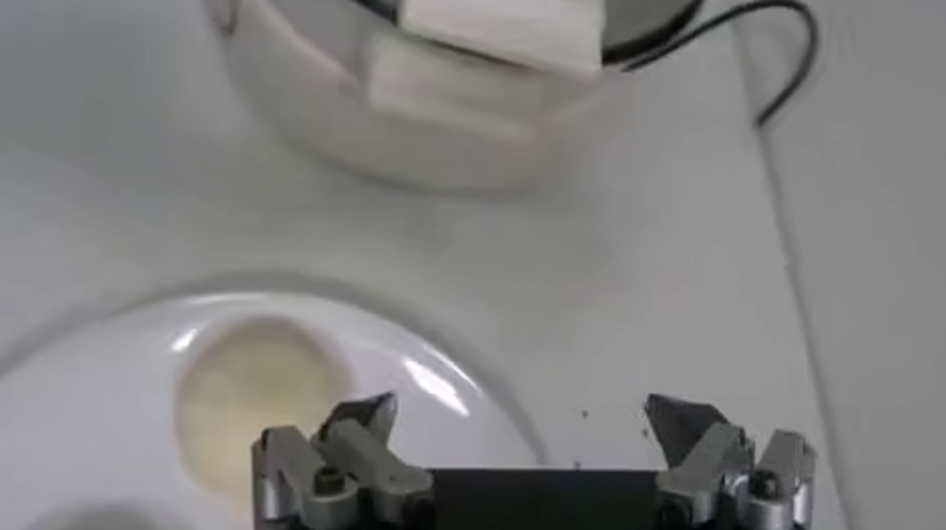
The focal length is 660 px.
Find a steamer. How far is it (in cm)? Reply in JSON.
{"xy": [306, 65], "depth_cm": 37.9}
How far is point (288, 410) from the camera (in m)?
0.347
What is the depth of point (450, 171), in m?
0.429
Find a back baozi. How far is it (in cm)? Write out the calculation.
Location: (256, 402)
Opposite edges: (191, 470), (306, 333)
Span in pixels = sqrt((306 - 191)^2 + (470 - 333)^2) = 179 px
Actual span ≈ 8.7 cm
Depth = focal length * actual span / span in pixels = 660 * 8.7 / 179 = 32.1 cm
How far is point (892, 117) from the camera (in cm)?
45.9
